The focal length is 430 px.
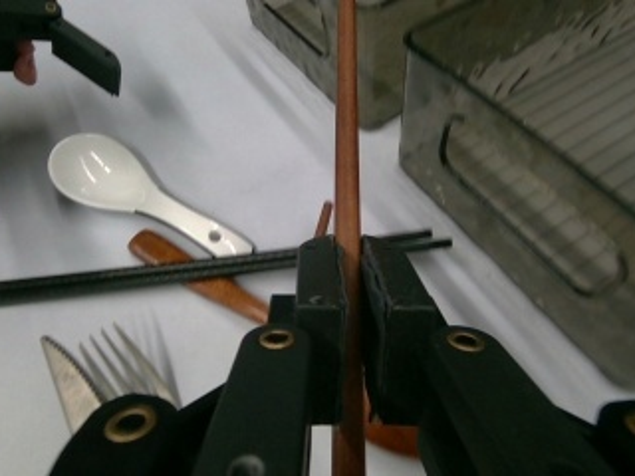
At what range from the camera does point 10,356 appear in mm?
202

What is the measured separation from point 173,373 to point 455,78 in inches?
6.64

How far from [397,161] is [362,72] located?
2.02 inches

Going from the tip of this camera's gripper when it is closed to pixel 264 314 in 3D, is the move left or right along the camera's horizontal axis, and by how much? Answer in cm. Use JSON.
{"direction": "left", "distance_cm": 2.8}

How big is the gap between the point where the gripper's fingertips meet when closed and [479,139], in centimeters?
8.9

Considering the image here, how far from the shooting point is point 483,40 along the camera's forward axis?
0.206m

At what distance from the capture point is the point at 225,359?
0.191 m

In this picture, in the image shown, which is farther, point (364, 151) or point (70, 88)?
point (70, 88)

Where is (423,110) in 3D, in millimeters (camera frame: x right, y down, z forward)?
(46, -55, 187)

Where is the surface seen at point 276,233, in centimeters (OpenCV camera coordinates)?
(-2.1, -0.3, 22.4)

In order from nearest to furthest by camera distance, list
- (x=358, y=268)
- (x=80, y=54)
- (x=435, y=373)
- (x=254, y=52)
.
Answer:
1. (x=435, y=373)
2. (x=358, y=268)
3. (x=80, y=54)
4. (x=254, y=52)

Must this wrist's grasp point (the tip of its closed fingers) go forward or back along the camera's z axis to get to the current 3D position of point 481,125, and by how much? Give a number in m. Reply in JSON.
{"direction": "forward", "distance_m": 0.047}

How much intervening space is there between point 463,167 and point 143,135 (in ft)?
0.649

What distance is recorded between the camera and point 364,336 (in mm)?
86

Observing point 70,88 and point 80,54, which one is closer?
point 80,54

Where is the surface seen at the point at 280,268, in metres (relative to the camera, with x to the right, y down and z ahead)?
(-0.017, 0.014, 0.202)

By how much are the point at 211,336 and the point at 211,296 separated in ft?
0.060

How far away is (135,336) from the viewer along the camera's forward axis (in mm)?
201

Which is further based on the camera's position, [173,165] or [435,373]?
[173,165]

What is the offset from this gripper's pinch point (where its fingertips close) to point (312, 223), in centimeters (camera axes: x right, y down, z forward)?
(-0.8, -1.4, 11.2)

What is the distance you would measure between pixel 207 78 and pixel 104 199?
11.6cm

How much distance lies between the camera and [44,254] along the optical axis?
0.232 m

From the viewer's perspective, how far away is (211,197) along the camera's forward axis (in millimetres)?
241

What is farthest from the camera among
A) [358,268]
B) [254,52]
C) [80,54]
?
[254,52]

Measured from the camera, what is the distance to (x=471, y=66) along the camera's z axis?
0.215 metres

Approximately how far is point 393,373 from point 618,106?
24.9cm

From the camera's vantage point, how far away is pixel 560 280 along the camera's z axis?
0.542 ft
